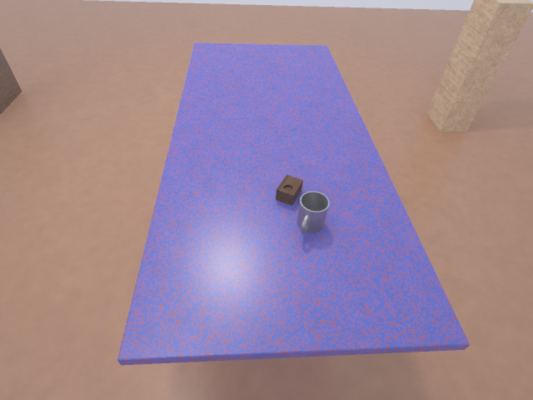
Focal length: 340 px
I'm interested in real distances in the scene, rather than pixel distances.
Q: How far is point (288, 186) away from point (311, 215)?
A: About 154 mm.
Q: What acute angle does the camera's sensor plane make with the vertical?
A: About 45°.
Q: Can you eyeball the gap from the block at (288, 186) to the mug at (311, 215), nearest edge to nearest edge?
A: About 40 mm.
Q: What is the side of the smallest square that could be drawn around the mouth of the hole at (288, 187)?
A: About 26 mm.
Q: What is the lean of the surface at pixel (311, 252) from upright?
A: About 90°.
